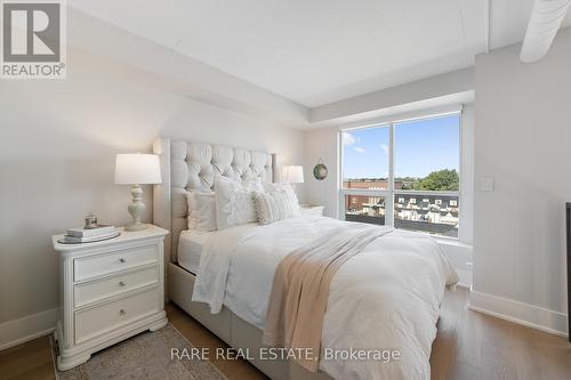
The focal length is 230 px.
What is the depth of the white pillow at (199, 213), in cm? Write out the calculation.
Edge pixels: (200, 191), (200, 230)
Real size ~ 37.9 cm
Size in pixels = 230 - 191 = 39 px
Distance from the camera = focal length * real size / size in pixels = 230 * 37.9 / 39 = 223.5 cm
